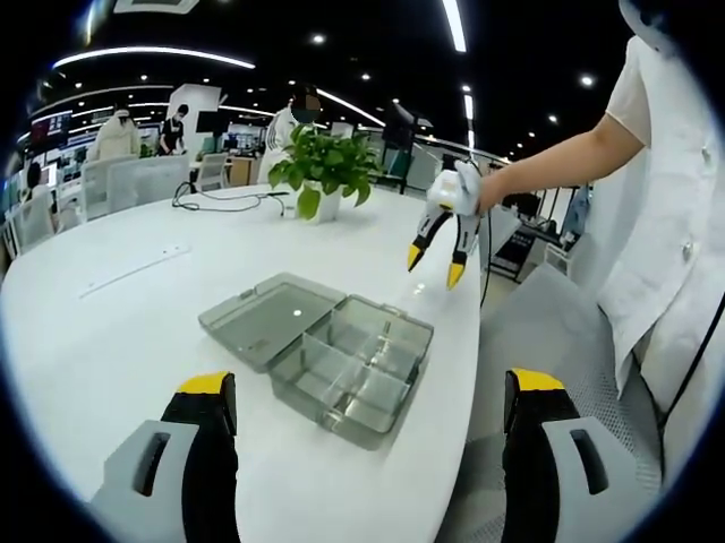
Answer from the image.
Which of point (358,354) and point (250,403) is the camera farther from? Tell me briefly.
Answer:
Point (358,354), it's more distant.
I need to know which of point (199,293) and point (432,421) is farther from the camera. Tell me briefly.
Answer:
It's point (199,293).
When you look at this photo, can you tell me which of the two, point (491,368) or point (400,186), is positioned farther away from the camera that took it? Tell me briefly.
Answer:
The farther one is point (400,186).
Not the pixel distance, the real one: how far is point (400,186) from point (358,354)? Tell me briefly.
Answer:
It comes to 2032 mm.
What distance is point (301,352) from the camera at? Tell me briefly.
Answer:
About 226 mm.
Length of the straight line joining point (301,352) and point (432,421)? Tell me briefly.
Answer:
152 mm or so.
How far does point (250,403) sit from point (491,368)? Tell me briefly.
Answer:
It's about 297 mm.
